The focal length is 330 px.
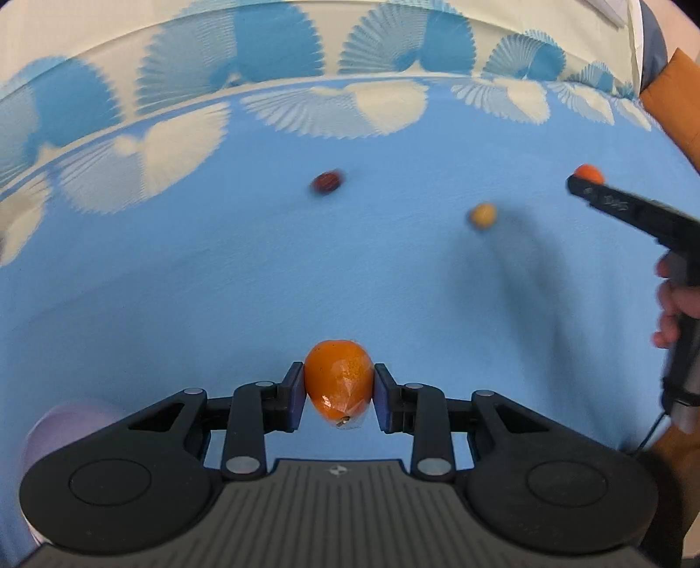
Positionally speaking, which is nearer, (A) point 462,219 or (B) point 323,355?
(B) point 323,355

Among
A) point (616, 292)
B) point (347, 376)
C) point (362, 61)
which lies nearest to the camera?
point (347, 376)

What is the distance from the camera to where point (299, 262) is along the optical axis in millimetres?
286

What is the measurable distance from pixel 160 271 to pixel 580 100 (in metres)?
0.87

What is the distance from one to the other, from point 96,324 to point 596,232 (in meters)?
0.59

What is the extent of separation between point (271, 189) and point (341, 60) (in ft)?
0.88

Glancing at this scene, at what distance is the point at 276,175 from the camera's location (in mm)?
336

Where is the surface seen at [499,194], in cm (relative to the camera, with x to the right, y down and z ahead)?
(18.8, -11.6, 33.9)

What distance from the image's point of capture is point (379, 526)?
0.04 metres

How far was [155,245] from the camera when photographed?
292mm

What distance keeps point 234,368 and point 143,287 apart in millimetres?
128

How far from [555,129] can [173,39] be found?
0.61 m

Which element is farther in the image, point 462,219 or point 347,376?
point 462,219

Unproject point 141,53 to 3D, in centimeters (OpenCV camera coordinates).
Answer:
(-25.9, -31.3, 27.7)

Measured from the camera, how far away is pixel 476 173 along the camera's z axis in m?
0.35

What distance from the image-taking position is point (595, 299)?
0.28 metres

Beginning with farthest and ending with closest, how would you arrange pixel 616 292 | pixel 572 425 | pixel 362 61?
pixel 362 61 → pixel 616 292 → pixel 572 425

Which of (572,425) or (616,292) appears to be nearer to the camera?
(572,425)

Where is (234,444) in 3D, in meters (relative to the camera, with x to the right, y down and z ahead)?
(-0.025, 0.035, 0.067)

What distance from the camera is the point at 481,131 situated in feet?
1.30

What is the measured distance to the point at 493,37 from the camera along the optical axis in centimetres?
42.0

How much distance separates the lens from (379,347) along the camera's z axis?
25.3 centimetres

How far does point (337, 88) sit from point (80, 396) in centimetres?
50.5
